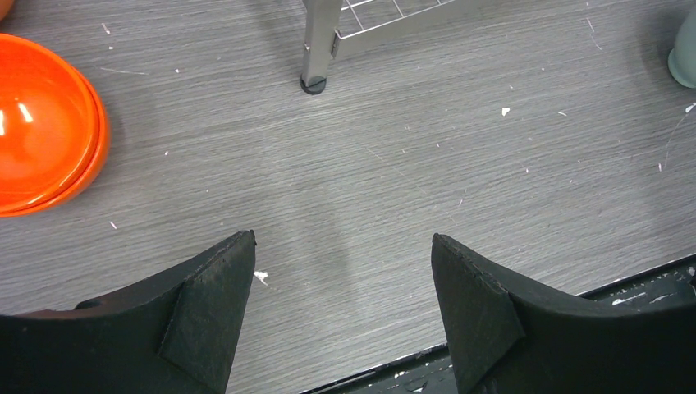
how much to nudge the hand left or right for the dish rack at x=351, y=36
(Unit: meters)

0.005 metres to the right

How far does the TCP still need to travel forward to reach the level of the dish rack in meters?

~0.168 metres

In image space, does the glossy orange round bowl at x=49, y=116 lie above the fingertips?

yes

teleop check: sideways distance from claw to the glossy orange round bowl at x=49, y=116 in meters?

0.203 metres to the left

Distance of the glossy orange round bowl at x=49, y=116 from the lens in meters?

~0.241 metres

